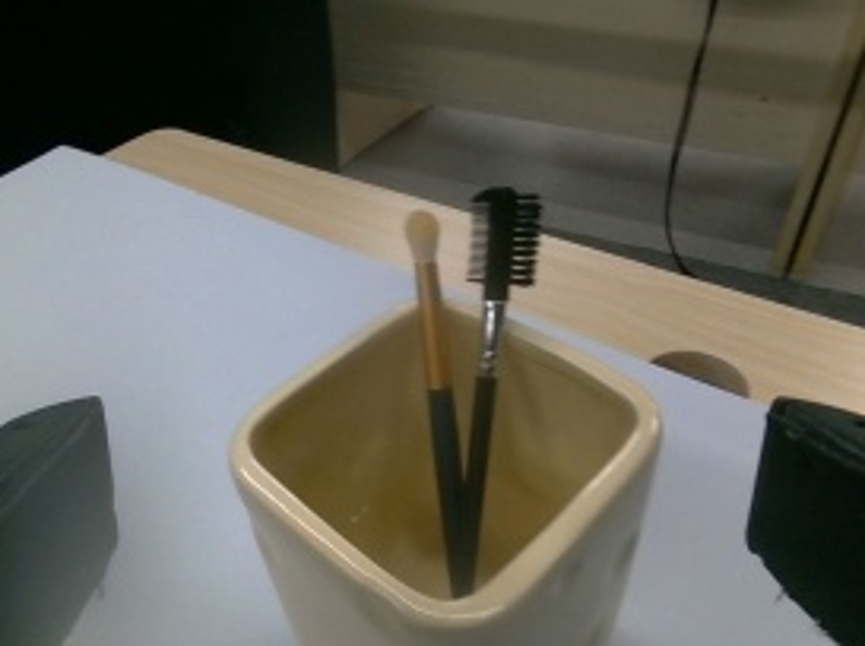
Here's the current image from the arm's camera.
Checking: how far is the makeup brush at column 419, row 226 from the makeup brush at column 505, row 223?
about 2 cm
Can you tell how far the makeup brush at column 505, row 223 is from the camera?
about 18 cm
